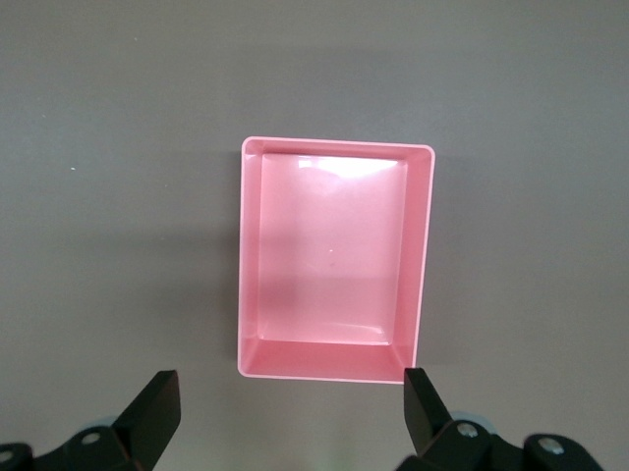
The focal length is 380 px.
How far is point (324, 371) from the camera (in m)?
0.53
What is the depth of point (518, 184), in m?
0.57
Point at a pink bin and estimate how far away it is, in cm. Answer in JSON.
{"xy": [335, 211], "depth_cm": 58.2}
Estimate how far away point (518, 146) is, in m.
0.57
